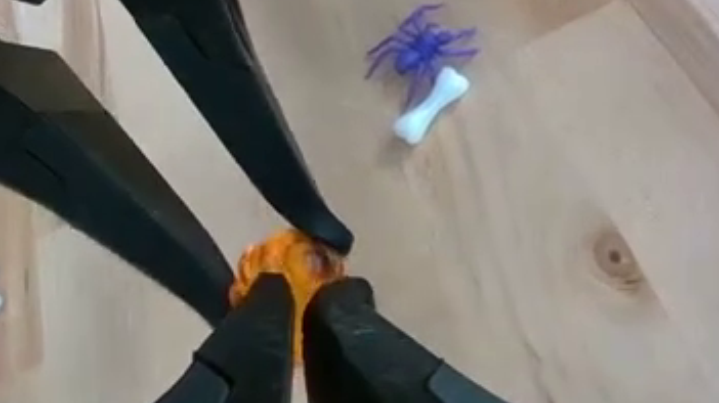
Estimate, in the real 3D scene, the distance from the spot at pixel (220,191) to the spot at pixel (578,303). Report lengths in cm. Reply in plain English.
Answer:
Straight-line distance, the spot at pixel (220,191) to the spot at pixel (578,303): 11.0cm.
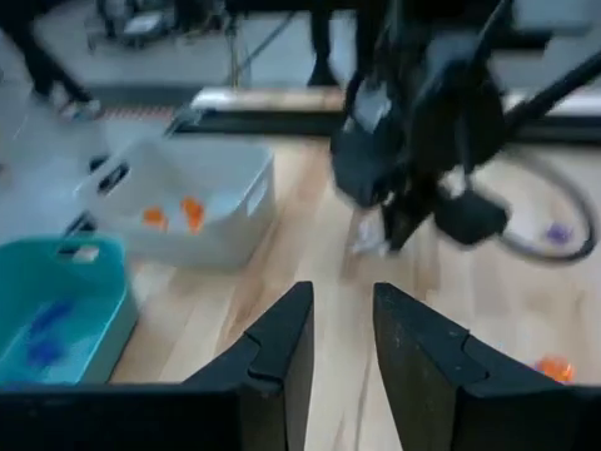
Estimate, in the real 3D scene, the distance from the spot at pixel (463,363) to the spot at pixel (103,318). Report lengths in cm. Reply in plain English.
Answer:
Straight-line distance, the spot at pixel (463,363) to the spot at pixel (103,318): 40.8cm.
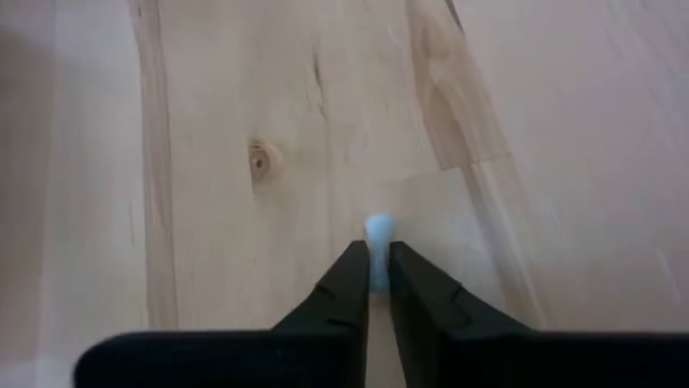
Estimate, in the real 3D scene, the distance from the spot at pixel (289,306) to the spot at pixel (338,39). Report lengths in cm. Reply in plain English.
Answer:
Straight-line distance, the spot at pixel (289,306) to the spot at pixel (338,39): 9.6cm.
